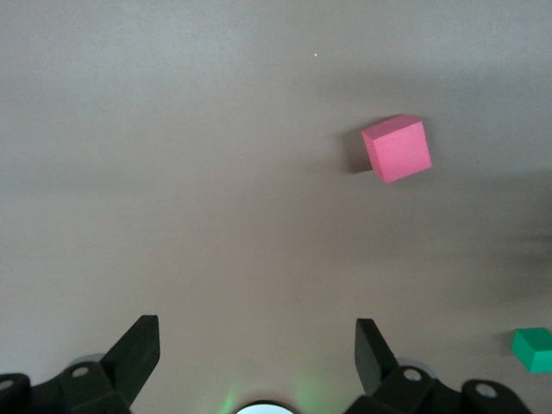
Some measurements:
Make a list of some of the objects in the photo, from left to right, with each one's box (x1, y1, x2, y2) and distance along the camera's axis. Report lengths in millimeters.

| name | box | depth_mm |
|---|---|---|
| pink cube | [362, 115, 431, 183] | 399 |
| green cube | [512, 328, 552, 373] | 555 |

